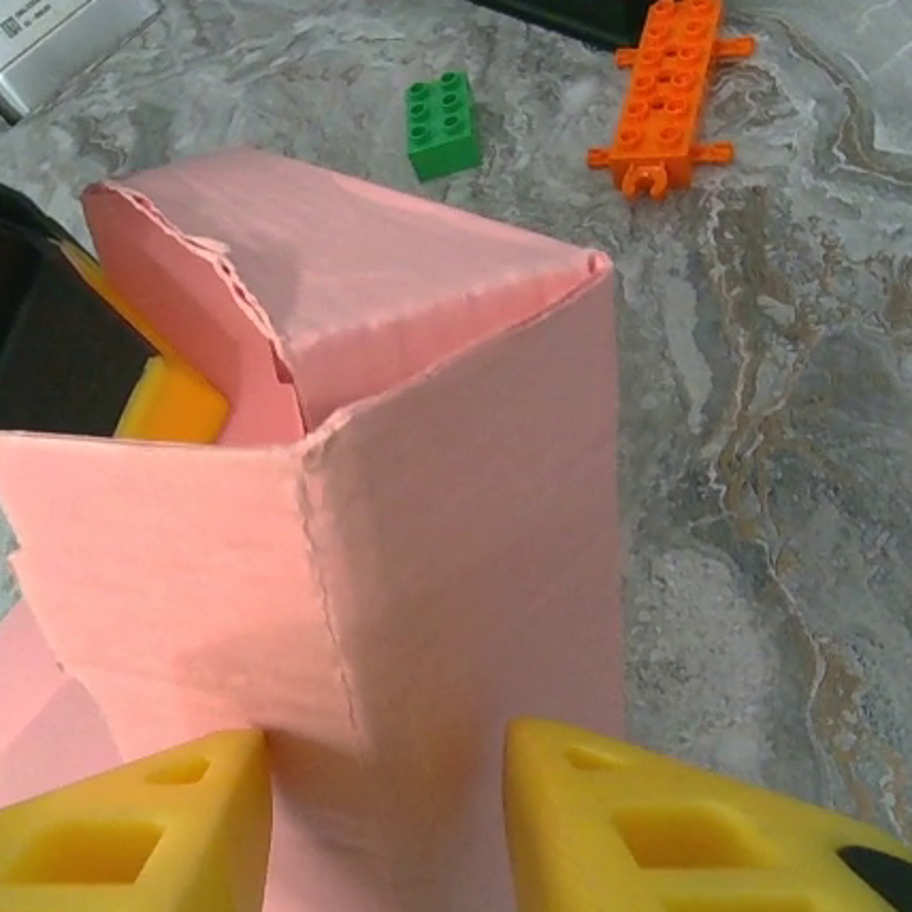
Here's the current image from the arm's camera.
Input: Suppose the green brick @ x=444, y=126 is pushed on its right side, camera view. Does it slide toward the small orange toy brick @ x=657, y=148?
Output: no
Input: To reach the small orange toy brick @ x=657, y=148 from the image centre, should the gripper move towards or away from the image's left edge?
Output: away from
